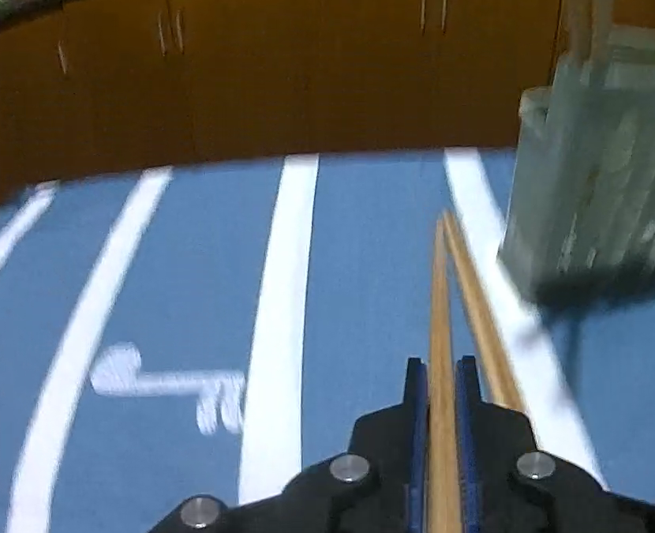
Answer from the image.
Input: What distance is the spot at (290,43) from the camera at, in centimetres? Answer in a sentence.
Output: The depth is 127.3 cm.
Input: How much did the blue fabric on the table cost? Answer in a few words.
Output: Can't tell from the photo.
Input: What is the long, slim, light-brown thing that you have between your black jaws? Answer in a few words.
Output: A thin wooden stick.
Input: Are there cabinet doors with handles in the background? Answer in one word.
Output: Yes
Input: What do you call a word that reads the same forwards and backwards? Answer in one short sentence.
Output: It is called a palindrome.
Input: Camera distance of the cloth located at (167,378), in centimetres? Tell me briefly.
Output: Somewhere near 24.7 cm.
